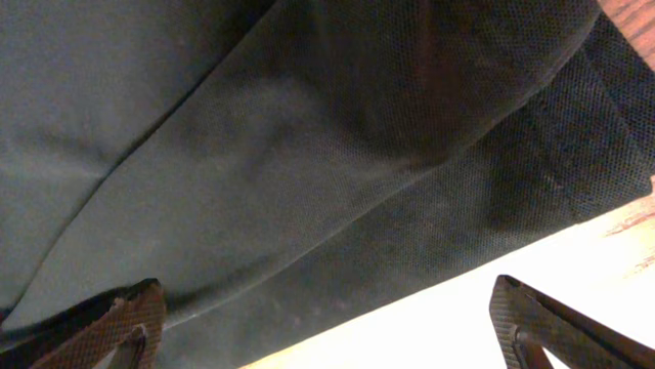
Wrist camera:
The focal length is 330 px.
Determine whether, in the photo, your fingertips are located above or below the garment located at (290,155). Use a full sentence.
In the photo, the fingertips are below the garment located at (290,155).
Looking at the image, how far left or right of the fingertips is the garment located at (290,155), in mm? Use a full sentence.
I need to move sideways to line up with the garment located at (290,155), and the move is 14 mm left.
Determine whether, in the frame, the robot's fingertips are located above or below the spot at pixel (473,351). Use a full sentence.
The robot's fingertips appear above the spot at pixel (473,351) in the frame.
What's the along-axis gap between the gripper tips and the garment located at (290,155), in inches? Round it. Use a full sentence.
Depth-wise, along the approach, the garment located at (290,155) lies in front of the fingers by 2 in.
